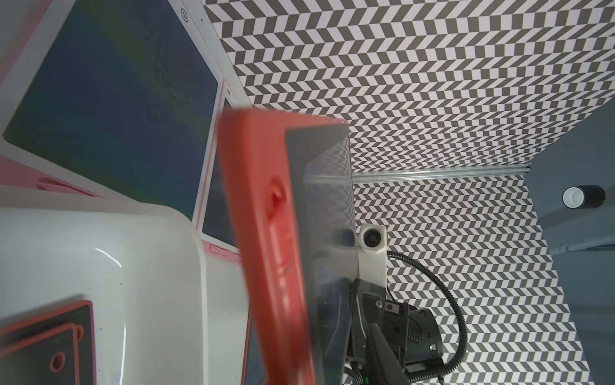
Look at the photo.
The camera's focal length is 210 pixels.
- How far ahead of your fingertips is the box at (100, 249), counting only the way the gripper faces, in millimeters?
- roughly 83mm
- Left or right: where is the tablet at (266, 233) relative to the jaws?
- left
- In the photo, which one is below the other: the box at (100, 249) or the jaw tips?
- the jaw tips
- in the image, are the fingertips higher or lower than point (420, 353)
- higher
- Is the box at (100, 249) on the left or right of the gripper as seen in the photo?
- left
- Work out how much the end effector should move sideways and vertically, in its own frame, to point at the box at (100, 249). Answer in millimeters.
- left 187mm, down 26mm
